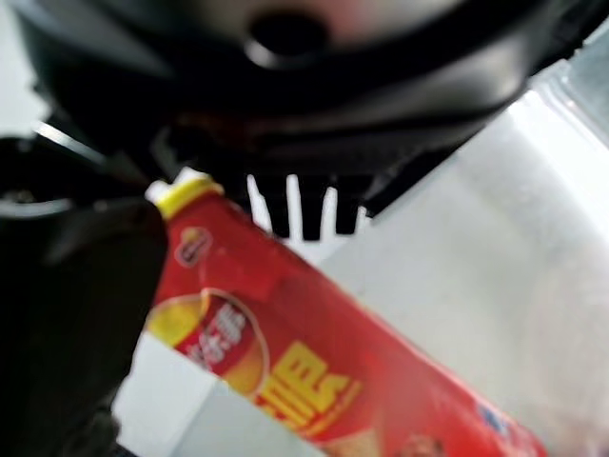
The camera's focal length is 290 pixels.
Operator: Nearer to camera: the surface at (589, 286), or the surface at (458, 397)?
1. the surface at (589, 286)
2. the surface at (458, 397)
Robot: 2
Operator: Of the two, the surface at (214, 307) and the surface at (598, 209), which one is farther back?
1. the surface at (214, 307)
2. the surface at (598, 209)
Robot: 2
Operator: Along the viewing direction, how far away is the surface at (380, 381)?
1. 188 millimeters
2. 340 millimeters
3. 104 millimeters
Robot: 3
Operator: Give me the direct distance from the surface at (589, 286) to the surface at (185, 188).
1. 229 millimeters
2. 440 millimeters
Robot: 1
